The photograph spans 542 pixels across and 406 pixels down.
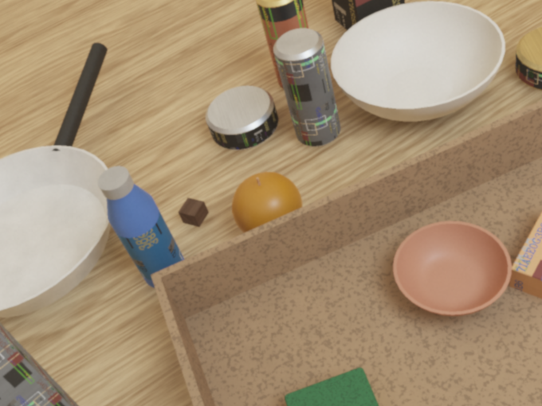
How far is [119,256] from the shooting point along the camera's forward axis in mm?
768

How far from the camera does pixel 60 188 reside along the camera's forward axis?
2.817ft

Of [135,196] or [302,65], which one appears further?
[302,65]

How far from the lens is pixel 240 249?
2.139 ft

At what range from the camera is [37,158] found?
85.7 cm

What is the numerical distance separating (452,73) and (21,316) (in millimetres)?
564

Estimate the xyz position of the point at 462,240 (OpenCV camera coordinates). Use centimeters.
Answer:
(18.0, 3.5, 66.0)

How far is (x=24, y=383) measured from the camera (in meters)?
0.416

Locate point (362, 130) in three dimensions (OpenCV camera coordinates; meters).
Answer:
(0.106, -0.085, 0.814)

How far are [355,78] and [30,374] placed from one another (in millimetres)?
554

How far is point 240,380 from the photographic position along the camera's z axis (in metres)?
0.633

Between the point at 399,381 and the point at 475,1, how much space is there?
554mm

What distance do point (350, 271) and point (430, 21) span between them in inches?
14.09

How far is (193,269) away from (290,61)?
0.778 feet

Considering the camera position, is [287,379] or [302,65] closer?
[287,379]

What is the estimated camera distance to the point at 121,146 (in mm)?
891

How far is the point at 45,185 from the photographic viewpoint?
2.847ft

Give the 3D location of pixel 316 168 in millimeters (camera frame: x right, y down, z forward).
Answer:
(52, -39, 790)

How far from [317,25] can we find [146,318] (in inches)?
19.27

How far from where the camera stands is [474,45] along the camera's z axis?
0.826 metres
